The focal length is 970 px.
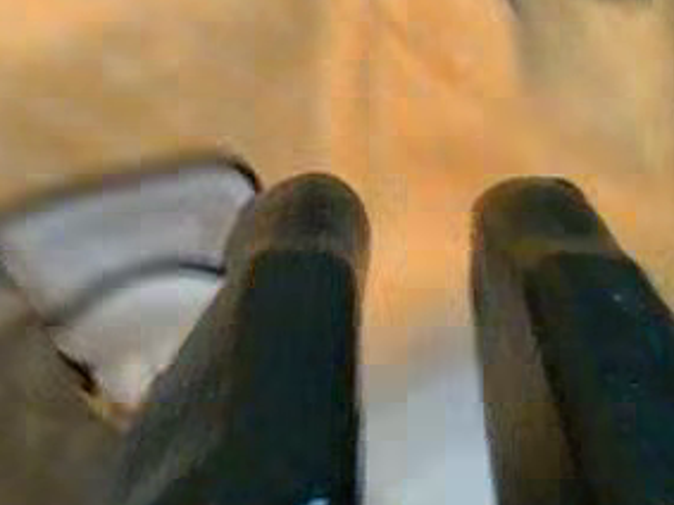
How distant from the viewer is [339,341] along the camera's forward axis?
0.235 ft

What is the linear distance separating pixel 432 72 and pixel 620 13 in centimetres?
12.1

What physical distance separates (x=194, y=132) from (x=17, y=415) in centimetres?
14.0

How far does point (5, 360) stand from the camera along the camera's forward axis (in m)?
0.401

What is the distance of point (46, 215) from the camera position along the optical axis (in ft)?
1.241

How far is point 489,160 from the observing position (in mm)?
405

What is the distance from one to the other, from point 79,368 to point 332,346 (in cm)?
36.0

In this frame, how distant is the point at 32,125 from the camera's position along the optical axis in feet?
1.224

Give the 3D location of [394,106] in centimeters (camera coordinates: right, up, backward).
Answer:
(2.5, 6.3, -41.5)

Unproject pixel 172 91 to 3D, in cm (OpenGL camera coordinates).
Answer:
(-6.8, 6.7, -40.0)

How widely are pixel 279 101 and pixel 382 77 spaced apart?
46mm

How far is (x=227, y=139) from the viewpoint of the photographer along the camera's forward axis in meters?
0.414

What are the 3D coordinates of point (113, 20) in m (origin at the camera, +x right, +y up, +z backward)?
(-0.092, 0.095, -0.392)

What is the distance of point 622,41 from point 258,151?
0.618 feet

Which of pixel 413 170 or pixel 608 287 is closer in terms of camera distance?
pixel 608 287

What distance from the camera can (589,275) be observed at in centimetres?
7.5

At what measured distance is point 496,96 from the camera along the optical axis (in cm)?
41.7

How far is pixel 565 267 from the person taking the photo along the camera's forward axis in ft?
0.245

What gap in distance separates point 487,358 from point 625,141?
1.219 feet
